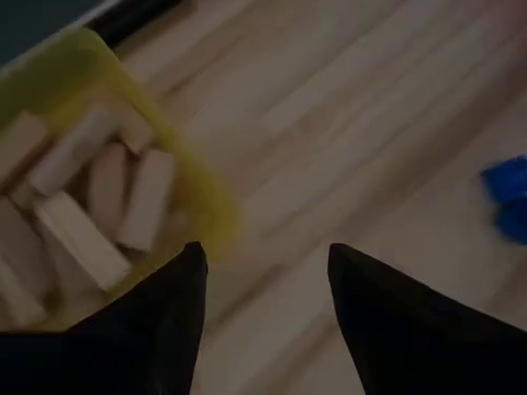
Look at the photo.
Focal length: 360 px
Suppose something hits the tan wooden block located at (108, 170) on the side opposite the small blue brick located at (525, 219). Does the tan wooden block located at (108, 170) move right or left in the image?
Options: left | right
right
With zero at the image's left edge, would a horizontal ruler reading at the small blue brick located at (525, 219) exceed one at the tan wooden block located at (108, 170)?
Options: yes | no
yes
